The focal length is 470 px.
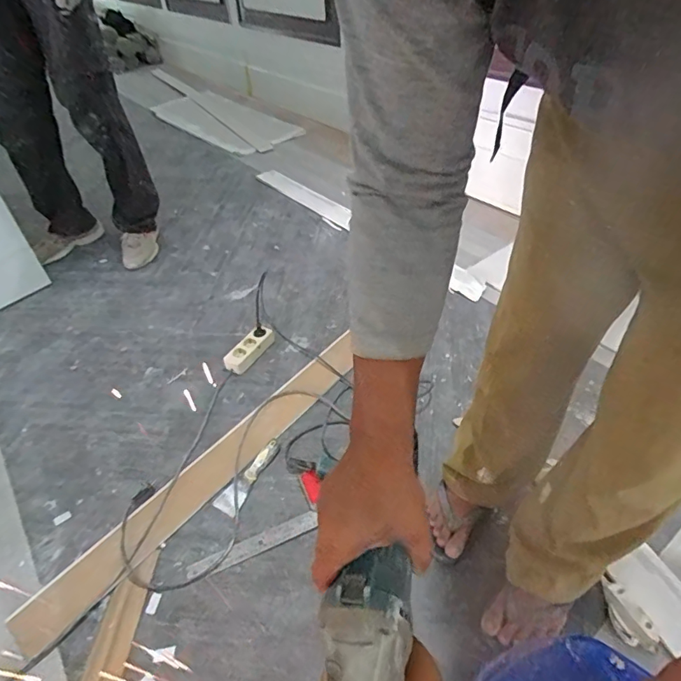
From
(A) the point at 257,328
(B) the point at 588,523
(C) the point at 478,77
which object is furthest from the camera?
(A) the point at 257,328

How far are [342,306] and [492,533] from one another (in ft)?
2.503

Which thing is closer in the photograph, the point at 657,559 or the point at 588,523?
the point at 588,523

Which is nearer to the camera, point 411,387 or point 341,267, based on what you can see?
point 411,387

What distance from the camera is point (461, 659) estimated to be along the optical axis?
802 millimetres

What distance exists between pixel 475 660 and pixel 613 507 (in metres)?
0.392

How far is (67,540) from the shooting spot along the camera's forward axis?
3.161ft

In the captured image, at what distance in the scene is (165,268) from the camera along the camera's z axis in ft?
5.475

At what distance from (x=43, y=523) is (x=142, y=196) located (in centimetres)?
118.9

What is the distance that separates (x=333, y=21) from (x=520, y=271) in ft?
7.845

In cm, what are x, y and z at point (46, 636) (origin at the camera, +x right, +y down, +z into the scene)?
(-52.6, 53.0, 84.9)

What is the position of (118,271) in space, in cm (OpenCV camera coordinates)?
(-77.6, -24.1, 165.4)

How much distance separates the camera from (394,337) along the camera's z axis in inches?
14.67

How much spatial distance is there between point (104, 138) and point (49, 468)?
43.60 inches

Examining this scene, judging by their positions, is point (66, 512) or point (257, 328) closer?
point (66, 512)

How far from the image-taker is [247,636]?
818mm

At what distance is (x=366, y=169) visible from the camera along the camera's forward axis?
1.176 feet

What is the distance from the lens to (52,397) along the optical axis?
4.094 feet

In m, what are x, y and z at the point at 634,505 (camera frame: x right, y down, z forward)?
(0.376, 0.211, 0.606)

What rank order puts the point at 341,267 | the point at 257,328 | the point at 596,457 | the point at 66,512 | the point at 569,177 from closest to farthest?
the point at 569,177, the point at 596,457, the point at 66,512, the point at 257,328, the point at 341,267

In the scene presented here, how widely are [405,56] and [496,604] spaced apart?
834mm

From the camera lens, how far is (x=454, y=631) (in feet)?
2.704

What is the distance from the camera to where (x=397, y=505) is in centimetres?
37.5
